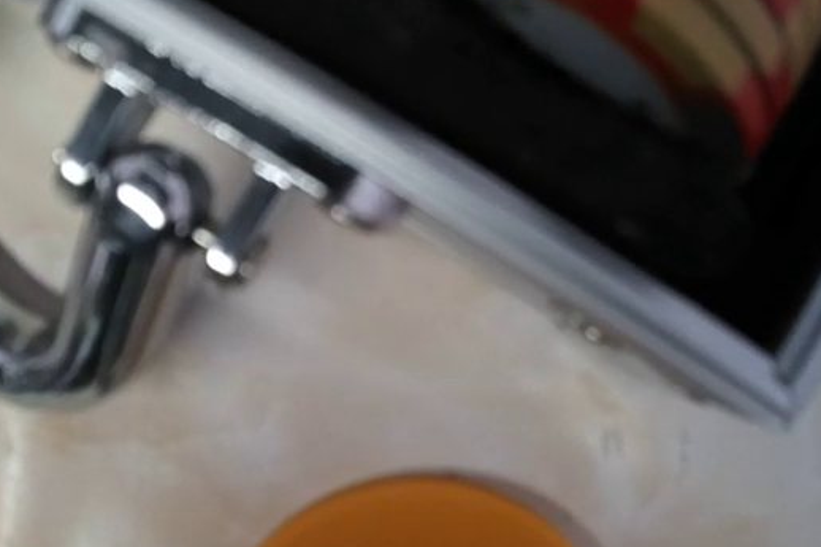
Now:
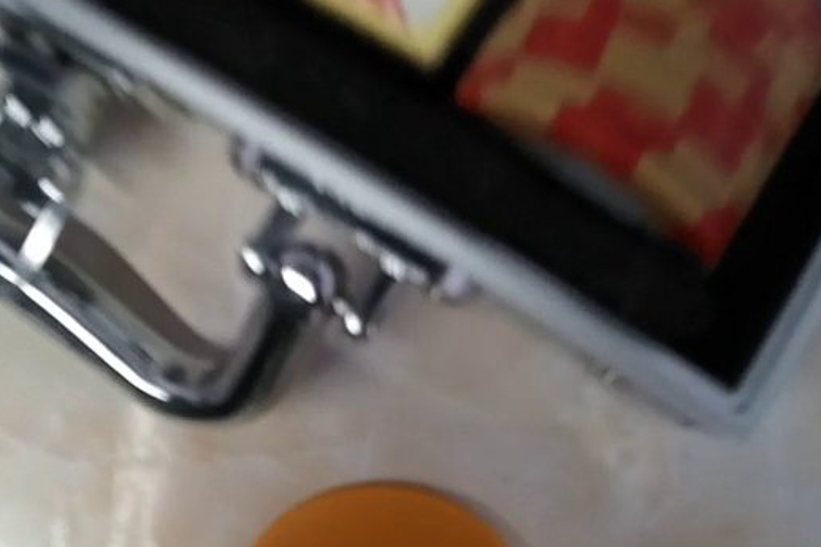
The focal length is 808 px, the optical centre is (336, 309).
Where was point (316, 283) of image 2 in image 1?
[164, 202]
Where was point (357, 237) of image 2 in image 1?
[216, 132]
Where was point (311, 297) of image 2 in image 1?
[158, 222]
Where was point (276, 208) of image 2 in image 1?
[103, 93]
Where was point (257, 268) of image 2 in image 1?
[77, 179]
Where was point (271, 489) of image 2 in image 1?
[146, 485]
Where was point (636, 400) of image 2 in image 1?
[624, 362]
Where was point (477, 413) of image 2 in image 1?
[415, 381]
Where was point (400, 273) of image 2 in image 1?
[285, 185]
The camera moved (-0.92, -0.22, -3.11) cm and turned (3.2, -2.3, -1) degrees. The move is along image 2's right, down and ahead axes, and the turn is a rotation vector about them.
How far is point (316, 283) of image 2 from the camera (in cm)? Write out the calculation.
Same point in image 1: (164, 202)
Lens distortion: small
Without the rotation = (164, 202) rotated by (-3.2, 2.3, 1) degrees = (200, 246)
Disparity in x = 200 - 316 = -116 px
Pixels from centre = 200 - 336 = -136 px
Depth = (focal length * move right - pixels from centre * move ahead) / disparity = (808 * (-0.92) - (-136) * (-3.11)) / (-116) = (-743.36 - 422.96) / (-116) = -1166.32 / (-116) = 10.1 cm
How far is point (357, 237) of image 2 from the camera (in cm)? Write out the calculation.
Same point in image 1: (216, 132)
Lens distortion: small
Without the rotation = (216, 132) rotated by (-3.2, 2.3, 1) degrees = (253, 178)
Disparity in x = 253 - 357 = -104 px
Pixels from centre = 253 - 336 = -83 px
Depth = (focal length * move right - pixels from centre * move ahead) / disparity = (808 * (-0.92) - (-83) * (-3.11)) / (-104) = (-743.36 - 258.13) / (-104) = -1001.49 / (-104) = 9.6 cm
